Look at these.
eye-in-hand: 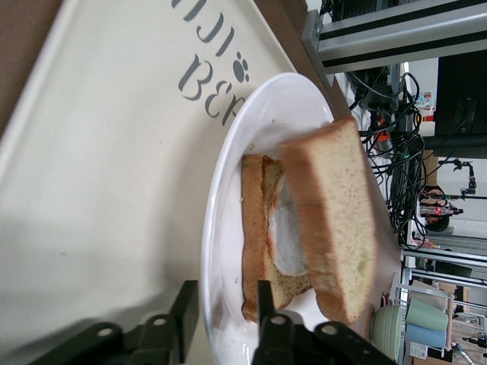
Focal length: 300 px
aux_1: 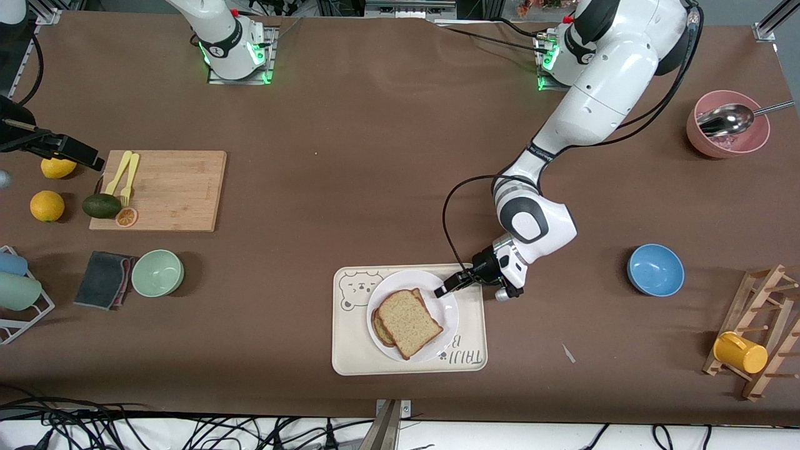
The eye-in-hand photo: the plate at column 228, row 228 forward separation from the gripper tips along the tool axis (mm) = 31
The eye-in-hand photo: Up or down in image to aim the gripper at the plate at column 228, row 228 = up
